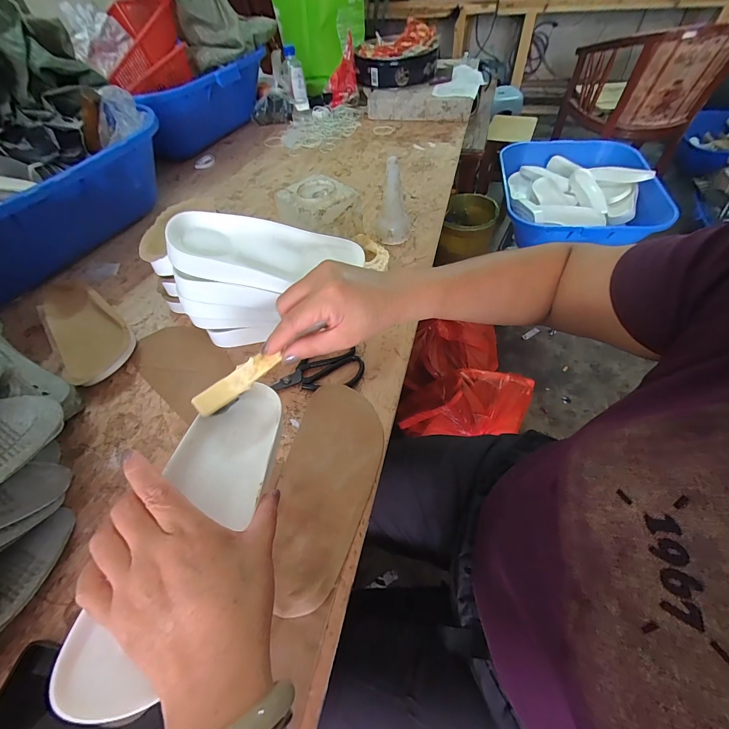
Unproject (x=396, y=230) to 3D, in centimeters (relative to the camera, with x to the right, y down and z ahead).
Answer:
(6.3, -25.9, 62.7)

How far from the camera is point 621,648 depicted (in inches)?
6.47

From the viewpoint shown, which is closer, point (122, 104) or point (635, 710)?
point (635, 710)

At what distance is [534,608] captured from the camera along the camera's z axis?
9.31 inches

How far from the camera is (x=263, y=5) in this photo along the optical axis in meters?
1.689

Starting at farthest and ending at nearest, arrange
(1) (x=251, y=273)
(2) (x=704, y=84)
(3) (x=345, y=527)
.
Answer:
(2) (x=704, y=84) → (1) (x=251, y=273) → (3) (x=345, y=527)

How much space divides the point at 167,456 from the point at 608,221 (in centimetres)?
145.8

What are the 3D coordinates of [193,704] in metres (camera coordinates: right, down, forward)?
(-0.087, 0.173, 0.166)

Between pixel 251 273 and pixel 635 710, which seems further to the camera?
pixel 251 273

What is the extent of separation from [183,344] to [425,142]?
32.65 inches

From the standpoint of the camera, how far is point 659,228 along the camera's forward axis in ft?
3.329

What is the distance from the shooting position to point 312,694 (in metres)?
0.274

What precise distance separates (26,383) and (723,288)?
671 millimetres

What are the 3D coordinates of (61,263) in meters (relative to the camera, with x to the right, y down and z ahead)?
(-0.604, -0.202, 0.648)

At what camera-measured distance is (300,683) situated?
27.8 centimetres

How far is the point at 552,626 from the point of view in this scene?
0.207 metres

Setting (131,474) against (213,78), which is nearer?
(131,474)

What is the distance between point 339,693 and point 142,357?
1.697 feet

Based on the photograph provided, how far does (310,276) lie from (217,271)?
0.517 feet

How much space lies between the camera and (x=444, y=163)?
32.29 inches

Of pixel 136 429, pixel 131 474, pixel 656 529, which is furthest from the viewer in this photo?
pixel 136 429

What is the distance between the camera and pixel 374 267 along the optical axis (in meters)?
0.526

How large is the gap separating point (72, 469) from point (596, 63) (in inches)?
105.86
